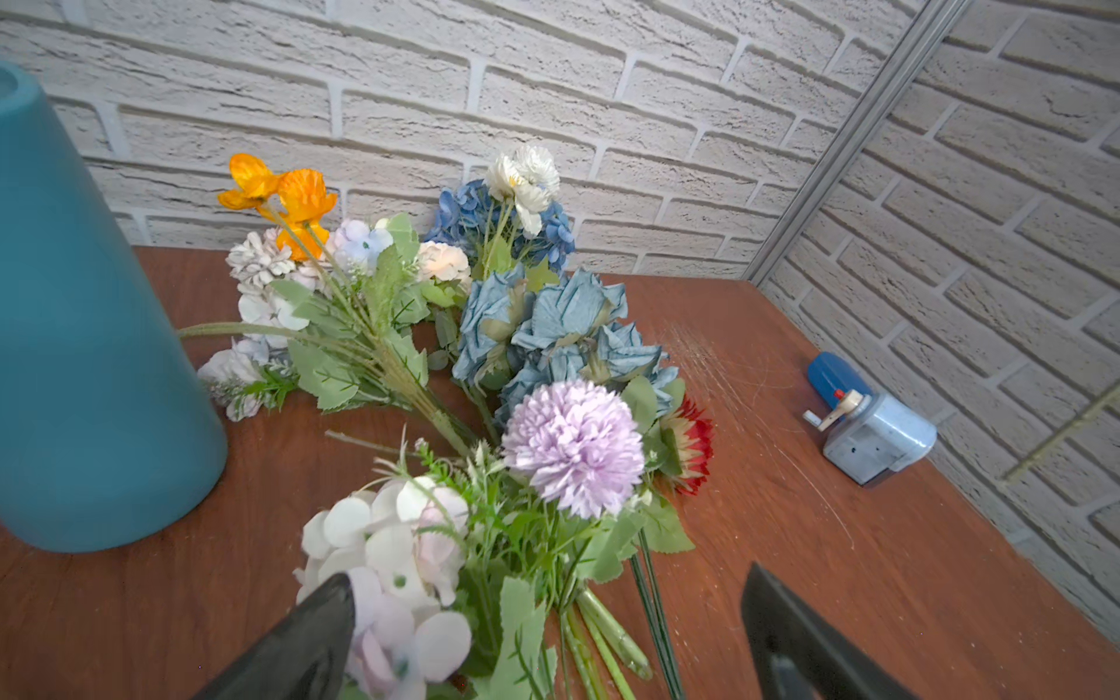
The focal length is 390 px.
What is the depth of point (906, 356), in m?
0.58
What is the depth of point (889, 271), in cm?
59.4
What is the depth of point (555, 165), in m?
0.50
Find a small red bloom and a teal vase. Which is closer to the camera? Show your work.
Small red bloom: pixel (694, 429), depth ≈ 33.8 cm
Teal vase: pixel (111, 426), depth ≈ 18.6 cm
Compare the depths: 18.6 < 33.8
Closer to the camera: teal vase
